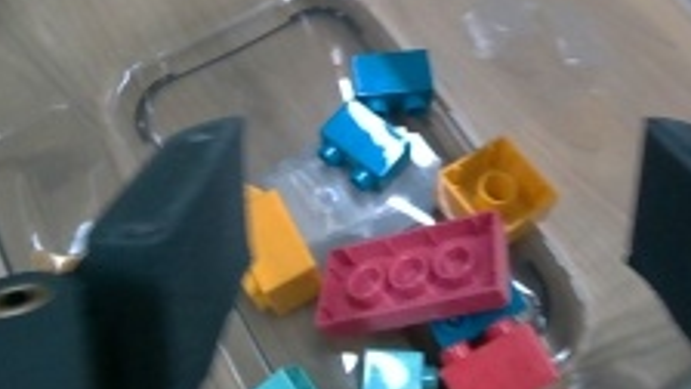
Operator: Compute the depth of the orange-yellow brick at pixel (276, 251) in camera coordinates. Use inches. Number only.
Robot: 9.1
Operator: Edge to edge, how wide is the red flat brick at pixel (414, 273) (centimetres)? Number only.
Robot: 2.9
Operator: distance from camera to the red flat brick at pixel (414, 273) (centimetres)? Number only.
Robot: 22.1
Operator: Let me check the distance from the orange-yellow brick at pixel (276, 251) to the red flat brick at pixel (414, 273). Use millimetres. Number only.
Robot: 49
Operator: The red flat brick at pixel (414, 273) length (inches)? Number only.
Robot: 2.5
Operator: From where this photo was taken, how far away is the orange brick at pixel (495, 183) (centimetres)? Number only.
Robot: 24.4
